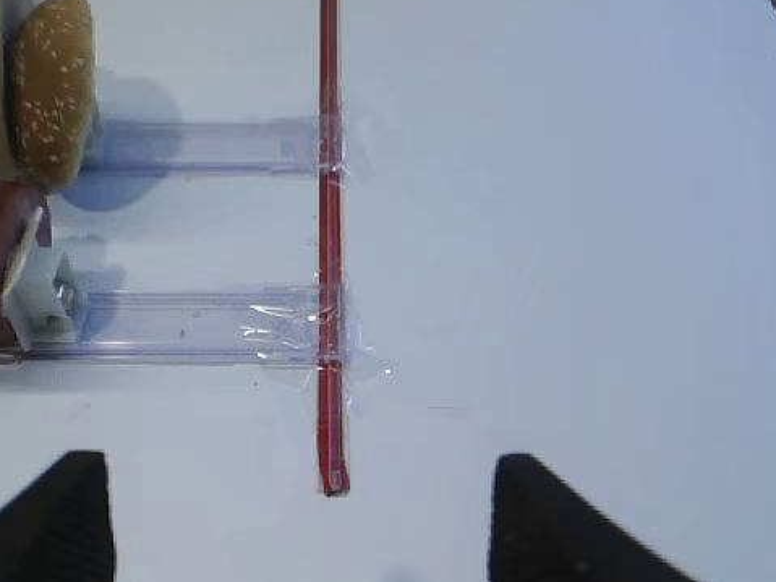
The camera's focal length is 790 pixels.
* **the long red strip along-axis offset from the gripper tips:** 233 millimeters
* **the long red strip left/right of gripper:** right
